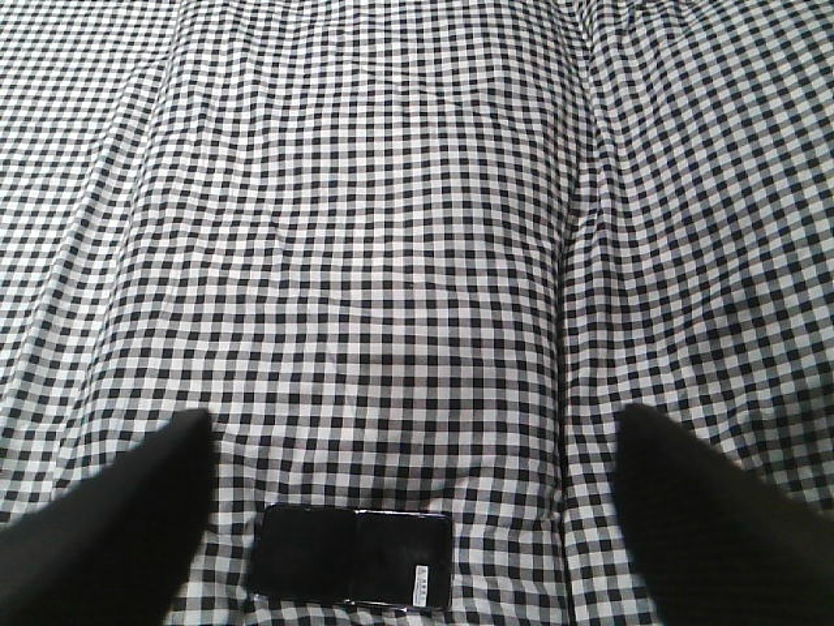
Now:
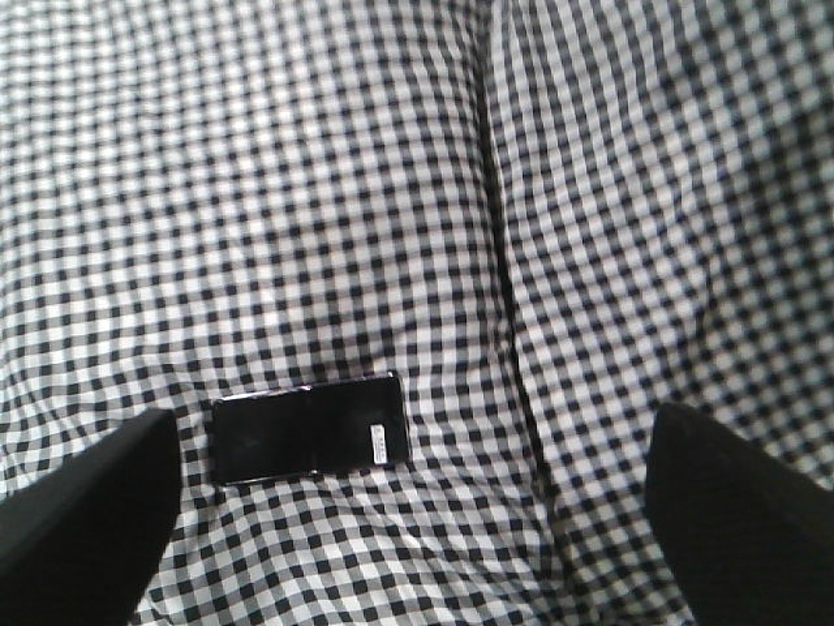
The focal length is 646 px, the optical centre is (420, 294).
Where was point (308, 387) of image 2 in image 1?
[361, 512]
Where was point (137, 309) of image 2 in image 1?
[226, 398]
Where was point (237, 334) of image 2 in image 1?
[312, 442]
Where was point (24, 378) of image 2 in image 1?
[101, 439]
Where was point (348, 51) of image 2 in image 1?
[462, 226]
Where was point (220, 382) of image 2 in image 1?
[281, 486]
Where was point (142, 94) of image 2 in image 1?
[280, 222]
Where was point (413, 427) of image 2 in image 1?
[458, 575]
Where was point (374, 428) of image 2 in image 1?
[419, 568]
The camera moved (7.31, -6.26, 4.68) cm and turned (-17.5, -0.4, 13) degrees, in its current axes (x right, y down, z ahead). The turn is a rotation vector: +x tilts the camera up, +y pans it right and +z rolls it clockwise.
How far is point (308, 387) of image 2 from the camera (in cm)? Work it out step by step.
Match in image 1: (361, 512)
Lens distortion: small
Corrected for the turn = (361, 512) rotated by (17.5, 0.4, -13) degrees = (395, 315)
Parallax in x = 395 - 308 = 87 px
Pixels from centre = 395 - 420 = -25 px
Depth = (focal length · move right - pixels from centre · move ahead) / parallax = (646 · 7.31 - (-25) · 4.68) / 87 = (4722.26 - (-117)) / 87 = 4839.26 / 87 = 55.6 cm
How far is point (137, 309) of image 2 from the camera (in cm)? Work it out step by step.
Match in image 1: (226, 398)
Lens distortion: small
Corrected for the turn = (226, 398) rotated by (17.5, 0.4, -13) degrees = (239, 241)
Parallax in x = 239 - 137 = 102 px
Pixels from centre = 239 - 420 = -181 px
Depth = (focal length · move right - pixels from centre · move ahead) / parallax = (646 · 7.31 - (-181) · 4.68) / 102 = (4722.26 - (-847.08)) / 102 = 5569.34 / 102 = 54.6 cm
